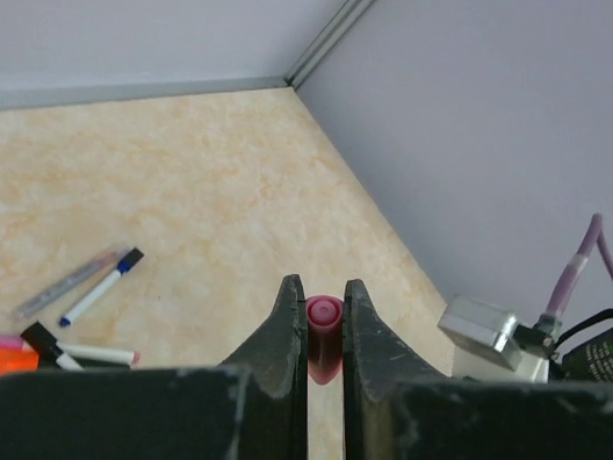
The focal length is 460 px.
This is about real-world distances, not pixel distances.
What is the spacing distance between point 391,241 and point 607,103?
0.39 m

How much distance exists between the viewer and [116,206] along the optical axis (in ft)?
1.62

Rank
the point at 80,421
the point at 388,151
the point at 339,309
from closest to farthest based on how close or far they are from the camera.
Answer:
1. the point at 80,421
2. the point at 339,309
3. the point at 388,151

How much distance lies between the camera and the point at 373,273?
2.354 ft

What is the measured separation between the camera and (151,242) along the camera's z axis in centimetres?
49.7

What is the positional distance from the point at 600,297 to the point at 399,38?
21.60 inches

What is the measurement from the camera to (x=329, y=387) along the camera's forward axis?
1.787ft

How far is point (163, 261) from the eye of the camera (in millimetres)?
495

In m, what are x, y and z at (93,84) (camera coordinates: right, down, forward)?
(-0.258, -0.177, 0.559)

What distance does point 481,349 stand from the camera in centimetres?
25.6

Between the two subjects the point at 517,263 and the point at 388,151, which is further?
the point at 388,151

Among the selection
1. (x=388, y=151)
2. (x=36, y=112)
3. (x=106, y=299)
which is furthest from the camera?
(x=388, y=151)

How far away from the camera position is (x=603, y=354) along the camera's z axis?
0.28 m

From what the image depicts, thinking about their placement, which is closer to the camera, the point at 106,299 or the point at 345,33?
the point at 106,299

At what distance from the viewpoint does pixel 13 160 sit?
44.8 cm

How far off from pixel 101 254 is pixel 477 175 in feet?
1.97

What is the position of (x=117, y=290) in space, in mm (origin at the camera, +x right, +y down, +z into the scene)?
(-182, 59, 446)

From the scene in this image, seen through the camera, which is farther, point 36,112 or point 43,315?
point 36,112

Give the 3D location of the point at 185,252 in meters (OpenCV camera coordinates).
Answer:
(-0.136, 0.025, 0.517)

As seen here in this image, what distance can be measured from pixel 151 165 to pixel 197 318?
0.20 meters

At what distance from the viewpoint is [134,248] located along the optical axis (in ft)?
1.53

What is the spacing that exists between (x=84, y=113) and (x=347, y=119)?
0.49 m
